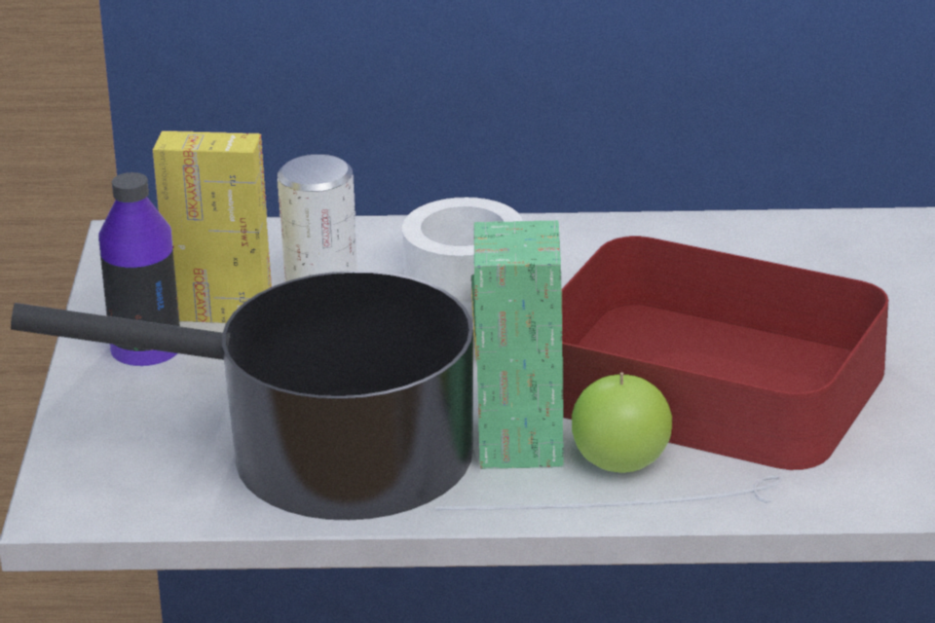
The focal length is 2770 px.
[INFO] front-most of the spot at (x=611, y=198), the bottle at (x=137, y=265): bottle at (x=137, y=265)
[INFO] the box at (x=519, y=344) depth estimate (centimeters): 217
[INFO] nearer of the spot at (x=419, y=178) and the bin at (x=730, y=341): bin at (x=730, y=341)
